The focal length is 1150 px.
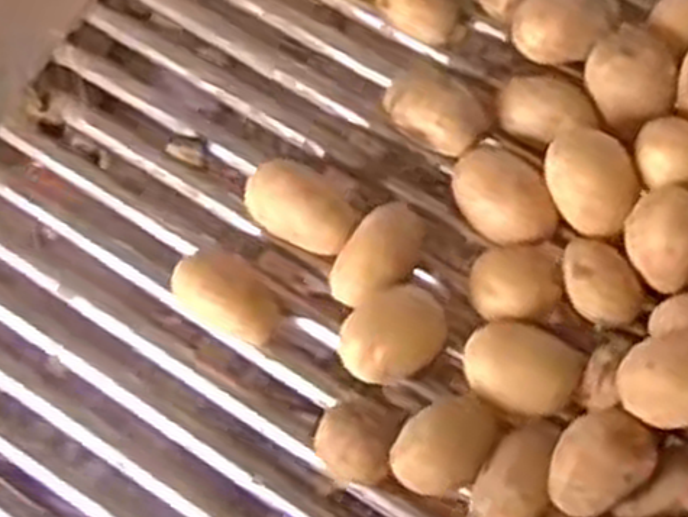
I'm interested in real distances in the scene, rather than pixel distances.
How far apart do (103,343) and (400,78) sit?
23.7 cm

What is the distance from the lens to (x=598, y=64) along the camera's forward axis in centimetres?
65.3

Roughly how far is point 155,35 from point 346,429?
325 millimetres

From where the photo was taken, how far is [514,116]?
66.8 cm

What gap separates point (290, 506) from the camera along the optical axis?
25.47 inches

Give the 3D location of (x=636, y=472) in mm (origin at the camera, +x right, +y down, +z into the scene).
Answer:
(148, 108, 564)

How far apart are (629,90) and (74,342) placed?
1.174 ft

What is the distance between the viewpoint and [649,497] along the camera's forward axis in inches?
23.01

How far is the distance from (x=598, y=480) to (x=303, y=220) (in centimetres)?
22.2

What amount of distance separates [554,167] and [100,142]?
29.2 cm

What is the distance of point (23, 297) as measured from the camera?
2.337ft

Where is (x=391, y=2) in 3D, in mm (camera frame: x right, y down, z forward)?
(30, -157, 709)

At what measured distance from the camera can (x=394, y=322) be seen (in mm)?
622

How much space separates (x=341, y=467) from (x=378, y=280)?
0.105 metres

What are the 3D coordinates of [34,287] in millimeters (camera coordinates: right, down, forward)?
(-187, 18, 712)

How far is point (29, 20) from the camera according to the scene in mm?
764

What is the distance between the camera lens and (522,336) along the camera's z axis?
61.5 cm

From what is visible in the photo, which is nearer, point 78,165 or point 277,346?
point 277,346

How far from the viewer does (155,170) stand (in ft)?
2.401
